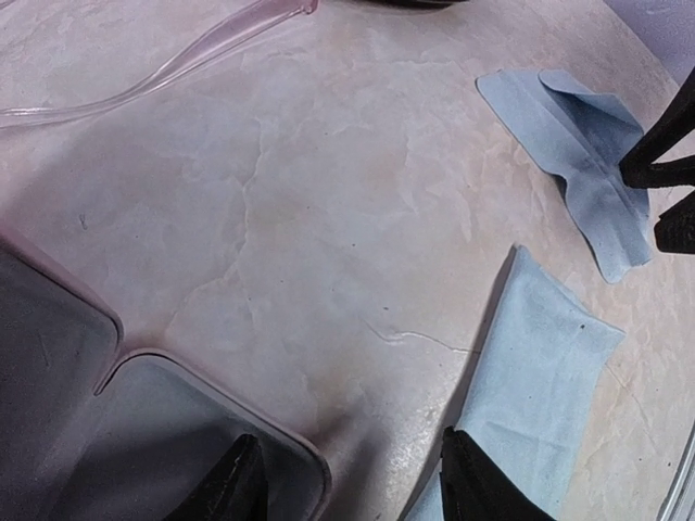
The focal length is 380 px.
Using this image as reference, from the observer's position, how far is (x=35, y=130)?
0.110m

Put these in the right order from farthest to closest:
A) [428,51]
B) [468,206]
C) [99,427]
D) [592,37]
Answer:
[592,37]
[428,51]
[468,206]
[99,427]

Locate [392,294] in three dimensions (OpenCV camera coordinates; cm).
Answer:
(1.5, 1.1, 13.0)

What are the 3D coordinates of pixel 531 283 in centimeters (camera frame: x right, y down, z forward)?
(7.1, 0.9, 13.8)

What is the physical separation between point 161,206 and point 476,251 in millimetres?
117

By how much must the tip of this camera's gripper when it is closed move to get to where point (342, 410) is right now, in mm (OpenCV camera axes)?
(-3, -4, 20)

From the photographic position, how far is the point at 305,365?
0.378 ft

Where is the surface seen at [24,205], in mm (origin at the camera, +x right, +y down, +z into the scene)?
(-116, -20, 102)

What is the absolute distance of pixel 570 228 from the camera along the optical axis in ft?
0.541

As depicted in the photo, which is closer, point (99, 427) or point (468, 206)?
point (99, 427)

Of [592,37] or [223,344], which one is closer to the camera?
[223,344]

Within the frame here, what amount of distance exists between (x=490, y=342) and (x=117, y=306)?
12.6 cm

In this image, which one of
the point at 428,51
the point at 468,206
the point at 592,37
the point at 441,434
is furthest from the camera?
the point at 592,37

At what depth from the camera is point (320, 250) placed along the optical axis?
12.8 cm

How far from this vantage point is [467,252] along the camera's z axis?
143mm

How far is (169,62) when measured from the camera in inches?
5.29

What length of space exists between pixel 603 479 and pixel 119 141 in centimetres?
24.9

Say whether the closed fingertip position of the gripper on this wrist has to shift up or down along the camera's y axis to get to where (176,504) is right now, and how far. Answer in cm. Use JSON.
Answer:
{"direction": "down", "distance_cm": 2.2}

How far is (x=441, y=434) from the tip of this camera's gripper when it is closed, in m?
0.040

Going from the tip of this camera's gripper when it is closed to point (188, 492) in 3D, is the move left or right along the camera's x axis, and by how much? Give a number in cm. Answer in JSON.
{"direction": "left", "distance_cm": 4.9}

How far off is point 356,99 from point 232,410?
0.419 feet

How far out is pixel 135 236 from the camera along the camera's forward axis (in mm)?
112

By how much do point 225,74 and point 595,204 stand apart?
18.9cm

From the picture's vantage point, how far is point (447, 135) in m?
0.160

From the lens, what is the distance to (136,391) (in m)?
0.098

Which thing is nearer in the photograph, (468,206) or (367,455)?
(367,455)
